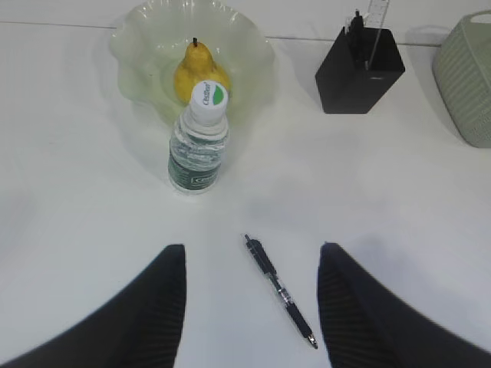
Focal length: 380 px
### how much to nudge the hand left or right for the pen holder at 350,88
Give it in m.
Right: 0.137 meters.

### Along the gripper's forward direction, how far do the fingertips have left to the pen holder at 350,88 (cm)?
Approx. 42.4 centimeters.

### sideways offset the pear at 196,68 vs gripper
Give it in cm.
Left: 6.5 centimeters.

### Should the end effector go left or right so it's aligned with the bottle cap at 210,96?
Left.

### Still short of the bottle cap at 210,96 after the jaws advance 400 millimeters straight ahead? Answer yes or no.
No.

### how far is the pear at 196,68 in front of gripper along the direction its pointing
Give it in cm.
Approx. 37.7 centimeters.

